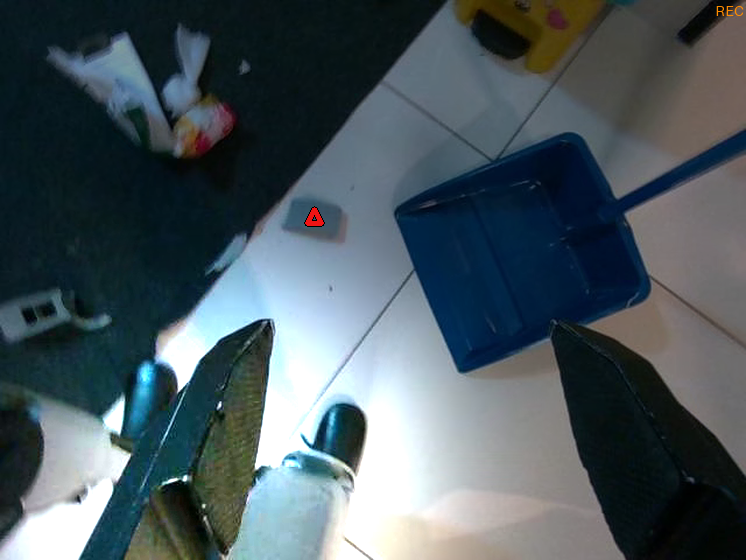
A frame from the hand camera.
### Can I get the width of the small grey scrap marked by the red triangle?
60 mm

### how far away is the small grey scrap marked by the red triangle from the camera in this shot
730 mm

